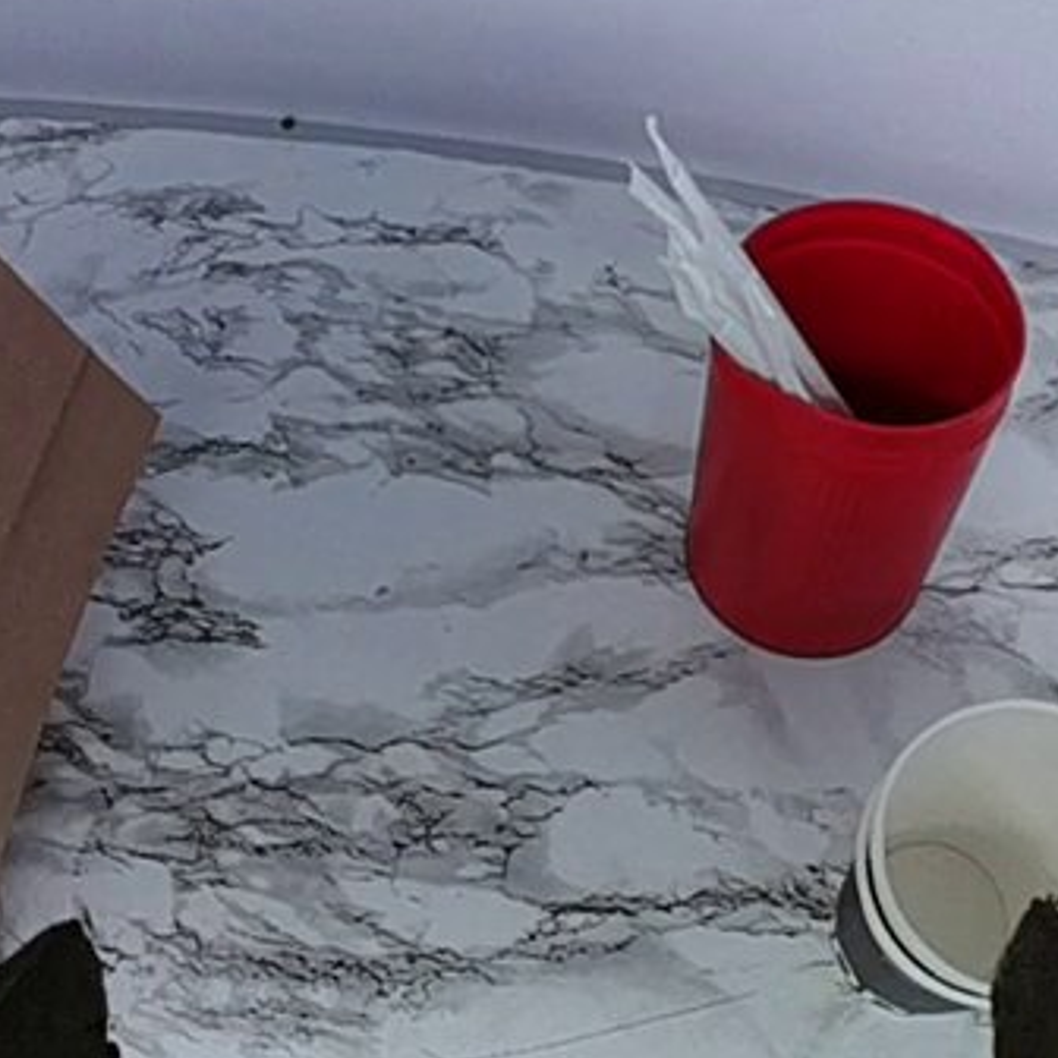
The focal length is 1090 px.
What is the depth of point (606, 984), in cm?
35.6
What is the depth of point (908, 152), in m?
0.58
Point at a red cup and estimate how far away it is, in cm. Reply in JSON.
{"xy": [851, 436], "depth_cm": 31.3}
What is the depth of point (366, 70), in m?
0.64
